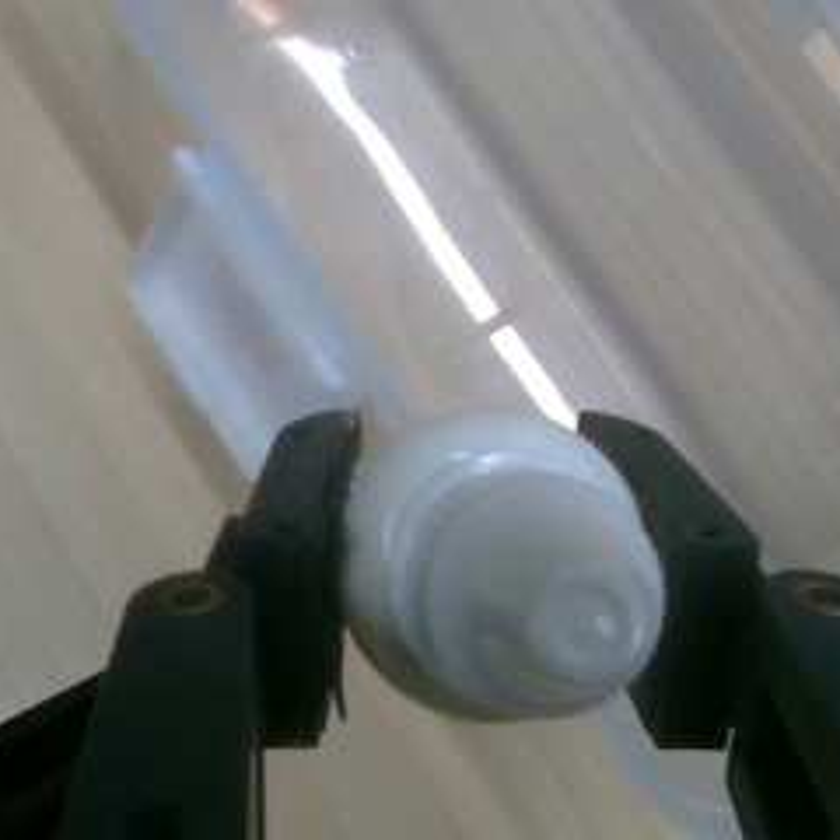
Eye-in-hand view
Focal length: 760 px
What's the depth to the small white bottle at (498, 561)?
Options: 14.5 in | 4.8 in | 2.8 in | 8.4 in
2.8 in

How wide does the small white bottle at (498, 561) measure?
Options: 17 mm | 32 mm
32 mm

